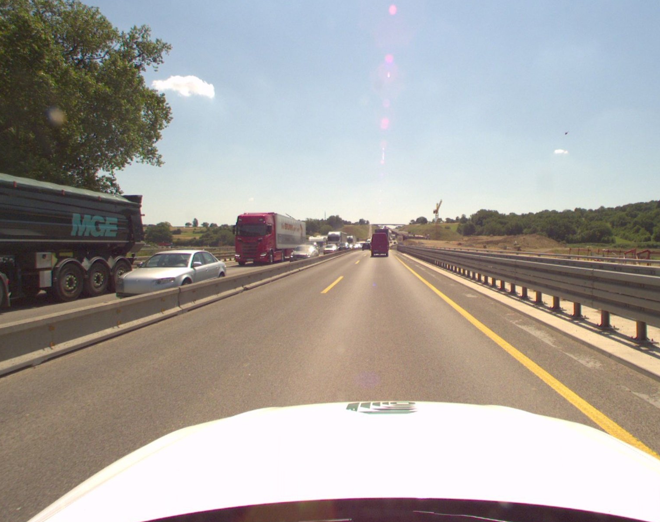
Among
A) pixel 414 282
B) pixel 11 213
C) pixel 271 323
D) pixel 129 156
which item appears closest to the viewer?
pixel 271 323

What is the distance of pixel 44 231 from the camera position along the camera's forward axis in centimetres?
1203

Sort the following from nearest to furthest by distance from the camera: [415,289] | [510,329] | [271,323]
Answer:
1. [510,329]
2. [271,323]
3. [415,289]

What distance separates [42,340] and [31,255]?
7.03 m

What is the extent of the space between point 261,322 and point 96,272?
792cm

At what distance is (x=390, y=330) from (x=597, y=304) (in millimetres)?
3478

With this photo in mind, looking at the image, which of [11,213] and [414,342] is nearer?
[414,342]

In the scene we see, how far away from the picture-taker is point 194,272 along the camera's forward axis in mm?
12890

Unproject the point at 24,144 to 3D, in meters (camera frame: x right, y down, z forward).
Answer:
(-23.66, -9.08, 35.71)

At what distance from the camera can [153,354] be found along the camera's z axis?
6.46 meters

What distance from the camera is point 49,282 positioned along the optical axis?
12210 millimetres

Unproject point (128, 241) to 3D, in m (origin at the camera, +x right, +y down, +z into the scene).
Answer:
(-6.97, -0.71, 15.80)

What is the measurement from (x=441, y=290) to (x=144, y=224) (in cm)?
1109

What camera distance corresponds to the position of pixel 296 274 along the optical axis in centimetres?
2206

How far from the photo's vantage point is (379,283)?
1636 cm

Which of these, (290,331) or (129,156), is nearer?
(290,331)

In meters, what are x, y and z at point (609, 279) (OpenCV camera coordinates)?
(4.48, 0.29, 6.29)

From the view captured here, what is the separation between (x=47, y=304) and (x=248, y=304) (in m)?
5.74

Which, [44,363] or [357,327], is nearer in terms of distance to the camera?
[44,363]

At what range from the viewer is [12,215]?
11.0m

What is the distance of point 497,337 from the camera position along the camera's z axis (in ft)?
21.8

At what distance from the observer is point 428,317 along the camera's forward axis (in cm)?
863

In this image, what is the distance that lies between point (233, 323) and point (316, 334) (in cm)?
208
